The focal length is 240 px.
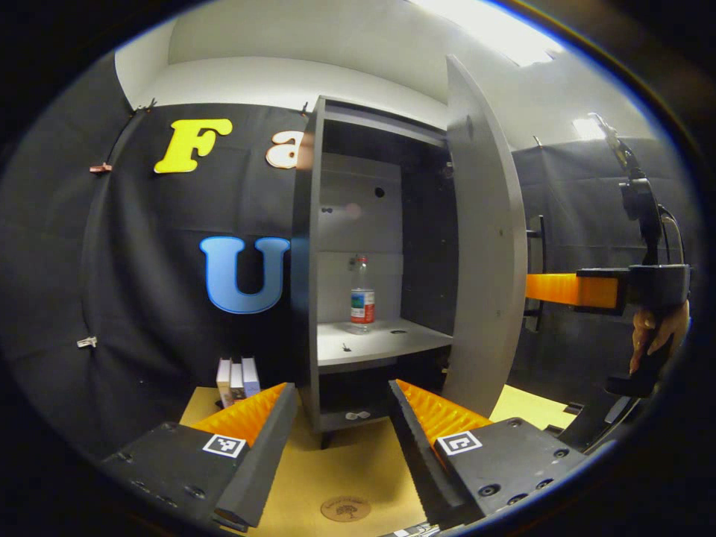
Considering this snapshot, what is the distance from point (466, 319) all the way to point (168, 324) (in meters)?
0.94

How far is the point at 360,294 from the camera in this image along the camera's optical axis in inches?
24.44

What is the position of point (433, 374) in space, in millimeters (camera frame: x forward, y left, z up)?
(615, -229, -349)

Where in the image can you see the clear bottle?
(361,295)

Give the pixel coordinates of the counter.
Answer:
(354, 470)

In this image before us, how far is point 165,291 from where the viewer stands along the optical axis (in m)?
0.63

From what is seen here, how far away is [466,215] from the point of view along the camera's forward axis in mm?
535

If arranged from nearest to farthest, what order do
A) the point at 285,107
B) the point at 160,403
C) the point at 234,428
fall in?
1. the point at 234,428
2. the point at 160,403
3. the point at 285,107

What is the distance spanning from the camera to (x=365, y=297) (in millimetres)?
620

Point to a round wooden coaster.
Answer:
[345, 509]

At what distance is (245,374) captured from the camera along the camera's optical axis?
1.508 feet

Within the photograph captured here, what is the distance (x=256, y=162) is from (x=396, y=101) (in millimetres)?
1072

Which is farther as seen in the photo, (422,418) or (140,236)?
(140,236)

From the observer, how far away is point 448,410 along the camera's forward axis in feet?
0.33

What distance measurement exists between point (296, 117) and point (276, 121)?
11.6 centimetres

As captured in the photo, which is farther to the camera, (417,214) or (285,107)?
(285,107)

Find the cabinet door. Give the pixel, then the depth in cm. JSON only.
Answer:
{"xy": [485, 261], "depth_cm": 48.6}

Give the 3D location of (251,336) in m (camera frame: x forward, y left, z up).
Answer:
(0.762, 0.377, -0.280)

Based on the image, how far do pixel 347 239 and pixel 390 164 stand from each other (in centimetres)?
36.4

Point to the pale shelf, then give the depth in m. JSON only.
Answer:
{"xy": [377, 344], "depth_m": 0.520}

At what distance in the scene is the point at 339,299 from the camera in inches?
29.10

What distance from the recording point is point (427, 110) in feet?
4.17
